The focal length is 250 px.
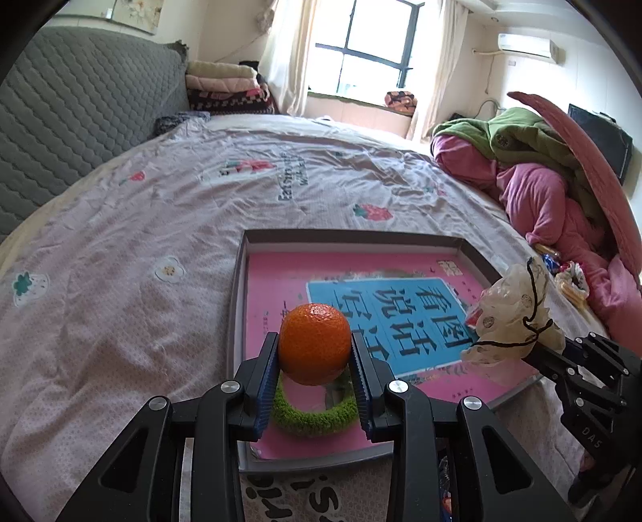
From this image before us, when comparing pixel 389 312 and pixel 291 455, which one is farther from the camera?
pixel 389 312

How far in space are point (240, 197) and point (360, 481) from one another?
37.9 centimetres

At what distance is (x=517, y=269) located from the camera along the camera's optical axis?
14.0 centimetres

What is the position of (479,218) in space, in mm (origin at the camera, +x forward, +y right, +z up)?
(480, 381, 134)

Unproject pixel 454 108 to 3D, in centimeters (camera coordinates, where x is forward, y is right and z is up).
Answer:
(225.6, 174.6, 212.6)

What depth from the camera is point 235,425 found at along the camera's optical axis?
2.39 inches

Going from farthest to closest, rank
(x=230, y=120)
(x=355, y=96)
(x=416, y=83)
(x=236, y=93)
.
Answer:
(x=355, y=96)
(x=416, y=83)
(x=236, y=93)
(x=230, y=120)

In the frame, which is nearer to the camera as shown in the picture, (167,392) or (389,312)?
(167,392)

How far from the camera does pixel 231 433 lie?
0.06 meters

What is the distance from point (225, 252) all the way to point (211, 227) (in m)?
0.05

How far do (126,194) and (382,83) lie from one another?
11.921 ft

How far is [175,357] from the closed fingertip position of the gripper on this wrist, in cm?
11.5

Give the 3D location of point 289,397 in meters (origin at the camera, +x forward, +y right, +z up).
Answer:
(0.151, -0.018, -0.082)

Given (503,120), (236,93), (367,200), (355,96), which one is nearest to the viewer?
(367,200)

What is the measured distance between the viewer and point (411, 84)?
8.050 ft

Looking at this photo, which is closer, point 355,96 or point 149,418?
point 149,418

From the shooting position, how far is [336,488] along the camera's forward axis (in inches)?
4.15

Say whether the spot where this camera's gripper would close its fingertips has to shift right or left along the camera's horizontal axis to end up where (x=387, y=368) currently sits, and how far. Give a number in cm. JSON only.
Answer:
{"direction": "right", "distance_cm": 2.7}

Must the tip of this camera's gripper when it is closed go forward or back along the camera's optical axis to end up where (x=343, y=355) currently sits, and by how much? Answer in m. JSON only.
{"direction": "back", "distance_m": 0.030}

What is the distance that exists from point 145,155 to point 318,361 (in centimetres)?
66.9

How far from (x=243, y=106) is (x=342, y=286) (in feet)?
5.69

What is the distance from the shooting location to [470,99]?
2158 millimetres

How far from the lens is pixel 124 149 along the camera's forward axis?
2.031 feet

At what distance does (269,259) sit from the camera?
26.3 centimetres

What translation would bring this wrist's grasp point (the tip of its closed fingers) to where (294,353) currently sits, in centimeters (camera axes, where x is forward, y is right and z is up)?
(-3.2, -0.9, 0.3)

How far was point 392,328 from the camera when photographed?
211 mm

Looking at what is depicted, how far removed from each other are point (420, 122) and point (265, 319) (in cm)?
306.1
